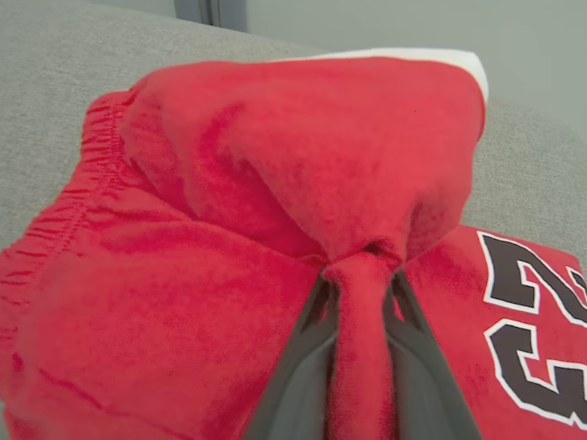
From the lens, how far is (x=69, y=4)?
0.29 m

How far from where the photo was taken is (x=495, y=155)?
276 mm

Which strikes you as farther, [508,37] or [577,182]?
[508,37]

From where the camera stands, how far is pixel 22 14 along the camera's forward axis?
28.2 cm

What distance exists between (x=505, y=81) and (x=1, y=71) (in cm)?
66.7

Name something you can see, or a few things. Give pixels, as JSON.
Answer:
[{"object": "garment", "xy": [169, 296]}]

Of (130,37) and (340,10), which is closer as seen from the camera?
(130,37)

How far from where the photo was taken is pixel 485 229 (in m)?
0.23

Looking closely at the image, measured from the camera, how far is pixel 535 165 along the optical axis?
28.3 cm

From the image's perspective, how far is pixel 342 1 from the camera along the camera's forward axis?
59.1cm

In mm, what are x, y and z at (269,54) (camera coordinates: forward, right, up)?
(289, -16, 116)

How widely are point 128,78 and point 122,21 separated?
0.210ft

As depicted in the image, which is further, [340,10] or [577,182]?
[340,10]

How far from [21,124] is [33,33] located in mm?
83

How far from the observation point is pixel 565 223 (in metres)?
0.25

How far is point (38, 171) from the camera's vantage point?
0.692ft

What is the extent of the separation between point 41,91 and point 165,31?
0.309 feet

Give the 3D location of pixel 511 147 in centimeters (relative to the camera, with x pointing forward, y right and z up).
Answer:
(28.9, 16.7, 5.7)
